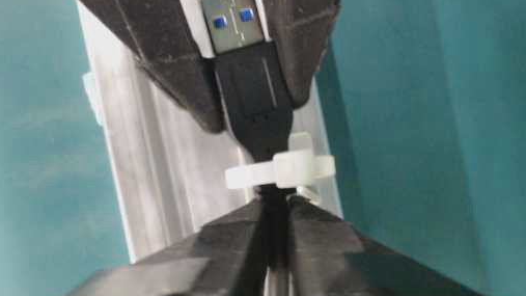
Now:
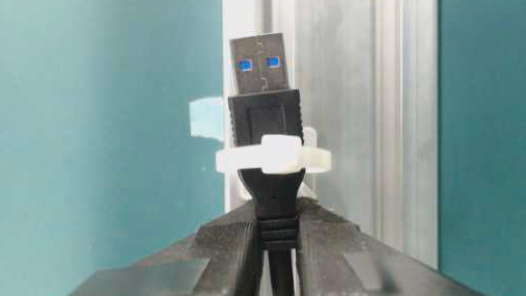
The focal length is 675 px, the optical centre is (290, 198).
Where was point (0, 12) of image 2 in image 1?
out of view
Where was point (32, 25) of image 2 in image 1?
out of view
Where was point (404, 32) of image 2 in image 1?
out of view
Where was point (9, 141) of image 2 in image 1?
out of view
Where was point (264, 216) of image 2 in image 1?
moved
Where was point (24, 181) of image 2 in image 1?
out of view
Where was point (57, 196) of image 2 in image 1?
out of view
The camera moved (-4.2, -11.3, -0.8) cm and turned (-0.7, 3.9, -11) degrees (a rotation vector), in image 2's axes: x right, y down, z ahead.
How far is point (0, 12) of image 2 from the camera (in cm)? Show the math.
Match in image 1: out of view, so can't triangulate
Depth ≈ 20.2 cm
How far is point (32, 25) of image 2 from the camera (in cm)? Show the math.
Match in image 1: out of view, so can't triangulate
Depth ≈ 20.3 cm
